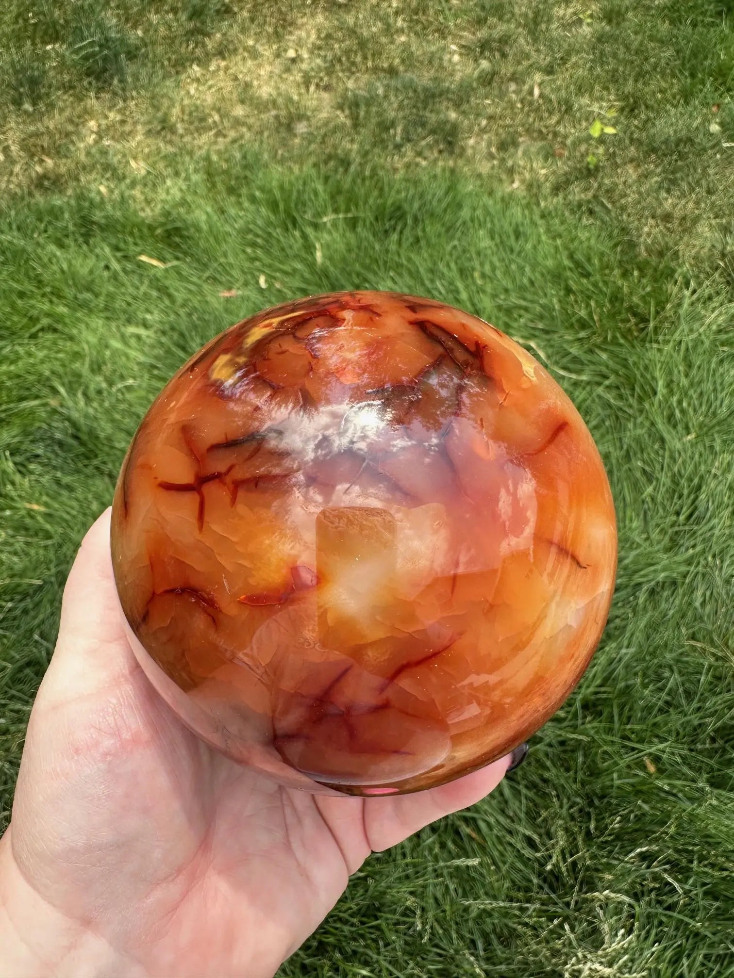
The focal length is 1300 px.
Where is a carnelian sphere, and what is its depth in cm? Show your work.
Location: (362, 542)
Opposite edges: (151, 409), (577, 679)
Size in the image = sqrt((577 - 151)**2 + (679 - 409)**2) = 504 px
Real size ~ 12.4 cm
Depth = focal length * real size / size in the image = 1300 * 12.4 / 504 = 32.0 cm
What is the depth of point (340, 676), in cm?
31.0
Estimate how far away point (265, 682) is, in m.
0.316
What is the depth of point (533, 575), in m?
0.316
